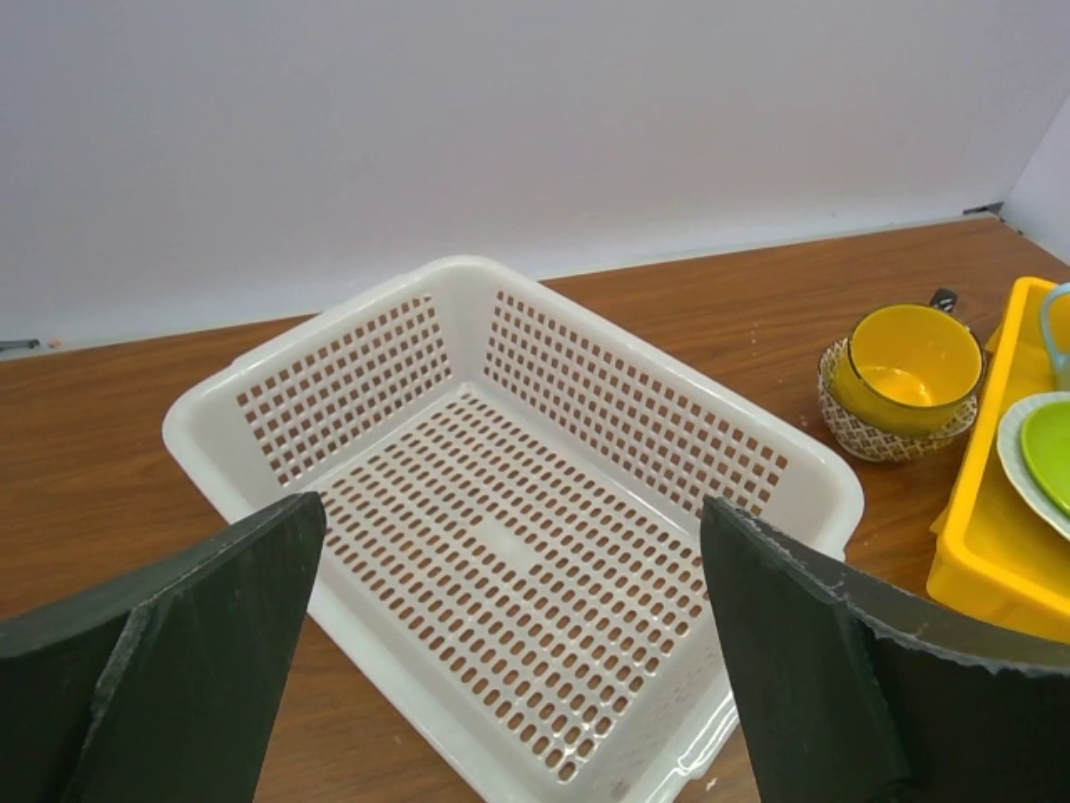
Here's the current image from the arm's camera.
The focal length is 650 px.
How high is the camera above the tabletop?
15.2in
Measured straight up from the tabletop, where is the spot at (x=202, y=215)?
3.7in
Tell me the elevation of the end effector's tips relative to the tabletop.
10.4in
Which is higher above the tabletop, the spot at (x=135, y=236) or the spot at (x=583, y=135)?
The spot at (x=583, y=135)
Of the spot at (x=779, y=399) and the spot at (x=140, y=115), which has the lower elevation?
The spot at (x=779, y=399)
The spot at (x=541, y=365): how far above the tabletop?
2.1in
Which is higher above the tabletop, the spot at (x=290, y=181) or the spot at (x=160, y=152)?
The spot at (x=160, y=152)
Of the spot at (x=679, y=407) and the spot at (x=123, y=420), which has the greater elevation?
The spot at (x=679, y=407)
